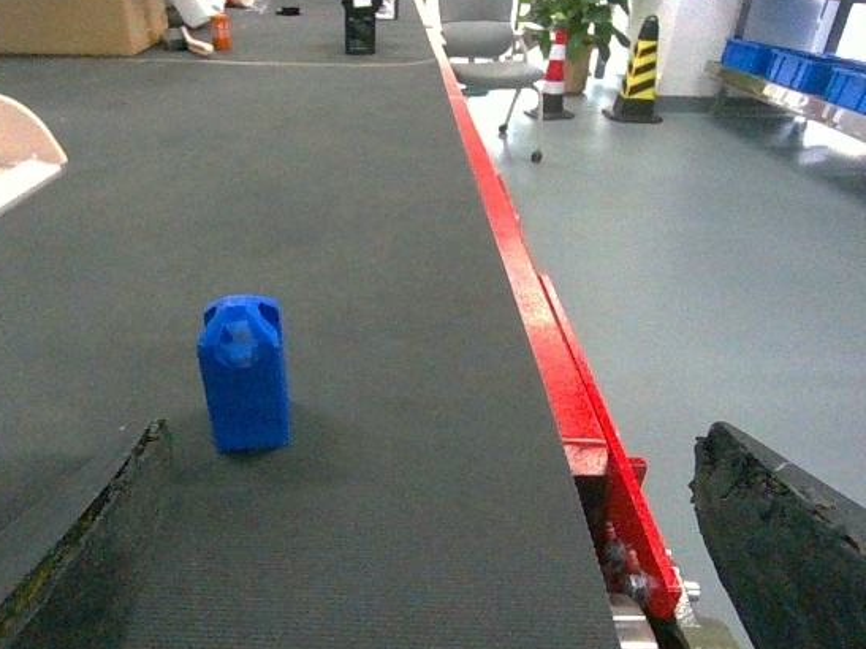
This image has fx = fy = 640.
fingers to the red edge strip seen at x=575, y=399 how far
Tell me briefly.
Answer:
Right now, the red edge strip seen at x=575, y=399 is 38.1 cm from the gripper tips.
